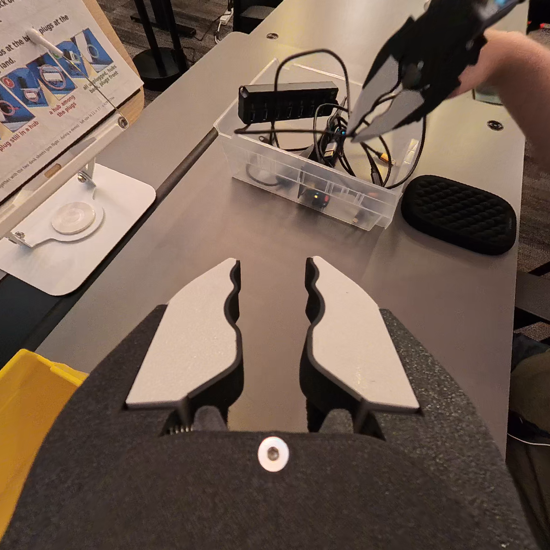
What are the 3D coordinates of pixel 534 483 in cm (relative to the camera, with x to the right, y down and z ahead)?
(34.1, 27.4, 32.9)

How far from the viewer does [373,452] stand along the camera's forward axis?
5.0 cm

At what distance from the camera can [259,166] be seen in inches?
15.92

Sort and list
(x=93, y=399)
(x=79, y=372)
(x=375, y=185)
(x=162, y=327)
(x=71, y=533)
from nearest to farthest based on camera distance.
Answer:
(x=71, y=533)
(x=93, y=399)
(x=162, y=327)
(x=79, y=372)
(x=375, y=185)

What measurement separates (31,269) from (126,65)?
306 millimetres

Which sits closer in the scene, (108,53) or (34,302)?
(108,53)

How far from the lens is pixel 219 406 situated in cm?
7.2

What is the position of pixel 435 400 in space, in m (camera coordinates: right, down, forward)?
(0.040, 0.031, 0.063)

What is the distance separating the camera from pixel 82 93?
0.919 feet

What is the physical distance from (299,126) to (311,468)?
1.947 ft

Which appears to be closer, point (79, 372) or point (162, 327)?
point (162, 327)

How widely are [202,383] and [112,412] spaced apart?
0.068 ft

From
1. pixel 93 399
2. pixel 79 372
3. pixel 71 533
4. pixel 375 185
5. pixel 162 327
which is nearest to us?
pixel 71 533

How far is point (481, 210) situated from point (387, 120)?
0.252 meters

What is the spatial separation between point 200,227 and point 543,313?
2.200 ft

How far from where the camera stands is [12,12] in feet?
0.753

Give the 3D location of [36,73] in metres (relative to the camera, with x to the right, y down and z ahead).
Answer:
(-0.234, -0.197, 0.250)

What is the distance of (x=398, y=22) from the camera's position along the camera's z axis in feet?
2.636

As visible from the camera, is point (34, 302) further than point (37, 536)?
Yes

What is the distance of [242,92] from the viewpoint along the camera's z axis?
0.375m

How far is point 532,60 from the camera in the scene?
0.272 metres

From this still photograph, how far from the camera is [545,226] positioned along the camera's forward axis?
4.450ft

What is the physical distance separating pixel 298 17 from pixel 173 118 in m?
0.618
